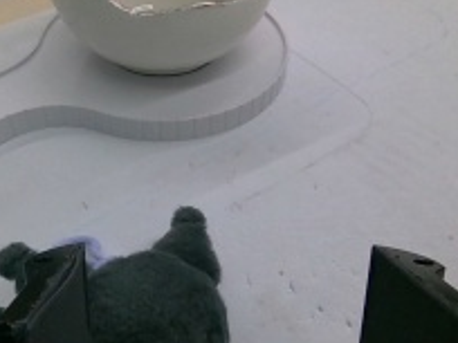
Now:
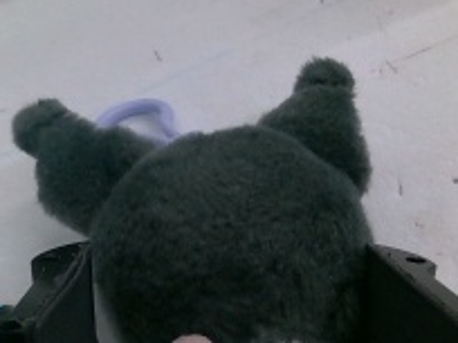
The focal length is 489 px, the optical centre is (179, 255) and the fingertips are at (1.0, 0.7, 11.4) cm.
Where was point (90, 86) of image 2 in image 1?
[39, 228]
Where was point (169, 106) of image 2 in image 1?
[96, 239]
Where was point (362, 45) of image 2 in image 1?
[218, 193]
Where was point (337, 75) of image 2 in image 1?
[195, 216]
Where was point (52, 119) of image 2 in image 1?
[22, 255]
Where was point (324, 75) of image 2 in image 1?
[187, 216]
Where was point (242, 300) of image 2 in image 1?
out of view
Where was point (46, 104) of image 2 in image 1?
[16, 245]
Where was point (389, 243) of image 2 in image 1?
[245, 314]
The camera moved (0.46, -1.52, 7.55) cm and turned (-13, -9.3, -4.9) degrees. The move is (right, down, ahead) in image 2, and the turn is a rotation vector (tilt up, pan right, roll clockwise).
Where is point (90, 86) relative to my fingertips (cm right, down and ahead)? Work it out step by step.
In image 1: (39, 228)
Lens distortion: small
With the camera's turn undone = (39, 228) rotated by (13, 9.3, 4.9) degrees = (126, 107)
Disparity in x = 126 - 90 = 36 px
Pixels from centre = 126 - 179 = -53 px
Depth = (focal length * move right - pixels from centre * move ahead) / disparity = (489 * 0.46 - (-53) * 7.55) / 36 = (224.94 - (-400.15)) / 36 = 625.09 / 36 = 17.4 cm
Right of the camera = (x - centre x) * depth / focal length = (90 - 179) * 17.4 / 489 = -3.2 cm
Down from the camera = (y - centre y) * depth / focal length = (86 - 255) * 17.4 / 489 = -6.0 cm
From the fingertips = (right, down, depth) - fingertips = (-3.2, -6.0, 17.4) - (1.0, 0.7, 11.4) = (-4.2, -6.7, 6.0) cm
Is that point where the fingertips would close? no
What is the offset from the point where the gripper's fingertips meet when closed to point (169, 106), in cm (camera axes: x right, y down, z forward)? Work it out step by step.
In image 1: (96, 239)
Lens distortion: small
With the camera's turn undone = (96, 239) rotated by (13, 9.3, 4.9) degrees = (181, 122)
Disparity in y = 122 - 106 = 16 px
Pixels from centre = 122 - 255 = -133 px
Depth = (focal length * move down - pixels from centre * move ahead) / disparity = (489 * (-1.52) - (-133) * 7.55) / 16 = (-743.28 - (-1004.15)) / 16 = 260.87 / 16 = 16.3 cm
Right of the camera = (x - centre x) * depth / focal length = (169 - 179) * 16.3 / 489 = -0.3 cm
Down from the camera = (y - centre y) * depth / focal length = (106 - 255) * 16.3 / 489 = -5.0 cm
From the fingertips = (right, down, depth) - fingertips = (-0.3, -5.0, 16.3) - (1.0, 0.7, 11.4) = (-1.3, -5.7, 4.9) cm
Is that point where the fingertips would close? no
